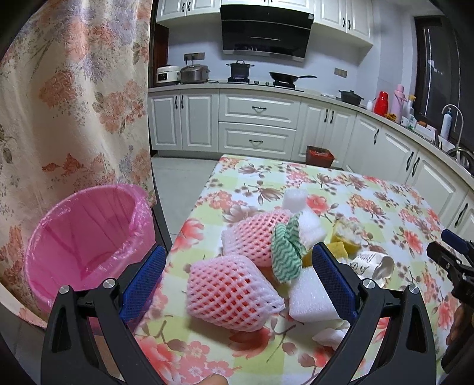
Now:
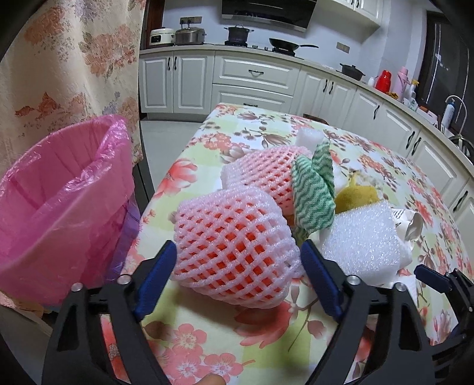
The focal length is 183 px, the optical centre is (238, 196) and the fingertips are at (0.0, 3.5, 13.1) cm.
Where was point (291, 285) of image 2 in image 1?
[271, 317]
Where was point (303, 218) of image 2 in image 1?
[276, 272]
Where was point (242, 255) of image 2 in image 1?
[229, 300]
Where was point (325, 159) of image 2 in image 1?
[293, 230]
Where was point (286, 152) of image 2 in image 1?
[270, 218]
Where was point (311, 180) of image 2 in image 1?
[282, 246]
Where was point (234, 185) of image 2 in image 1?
[229, 250]
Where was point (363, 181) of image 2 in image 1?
[344, 229]
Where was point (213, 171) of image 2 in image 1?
[216, 229]
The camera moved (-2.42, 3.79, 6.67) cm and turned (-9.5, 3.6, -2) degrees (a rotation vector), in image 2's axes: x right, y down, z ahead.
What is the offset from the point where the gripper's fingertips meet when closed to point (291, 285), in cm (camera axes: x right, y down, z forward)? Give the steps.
Same point in image 1: (271, 317)
Lens distortion: large, but it mostly cancels out here
With the camera's turn undone = (271, 317) rotated by (9.5, -3.6, 2) degrees = (254, 277)
Parallax in x = 254 - 291 = -37 px
Pixels from centre = 254 - 238 = 16 px
Depth = (focal length * move right - pixels from centre * move ahead) / parallax = (183 * (-2.42) - 16 * 6.67) / (-37) = (-442.86 - 106.72) / (-37) = -549.58 / (-37) = 14.9 cm
Right of the camera: about 4.9 cm
Down from the camera: about 8.3 cm
Offset = (right, down, depth) - fingertips = (4.9, 8.3, 14.9) - (0.0, 3.5, 13.1) = (4.9, 4.8, 1.8) cm
Between the fingers? no
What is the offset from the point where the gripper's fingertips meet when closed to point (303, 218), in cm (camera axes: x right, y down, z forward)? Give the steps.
Same point in image 1: (276, 272)
Lens distortion: small
With the camera's turn undone = (276, 272) rotated by (9.5, -3.6, 2) degrees = (260, 239)
Parallax in x = 260 - 303 = -43 px
Pixels from centre = 260 - 238 = 22 px
Depth = (focal length * move right - pixels from centre * move ahead) / parallax = (183 * (-2.42) - 22 * 6.67) / (-43) = (-442.86 - 146.74) / (-43) = -589.6 / (-43) = 13.7 cm
Right of the camera: about 5.2 cm
Down from the camera: about 1.8 cm
Offset = (right, down, depth) - fingertips = (5.2, 1.8, 13.7) - (0.0, 3.5, 13.1) = (5.2, -1.7, 0.6) cm
Between the fingers? no
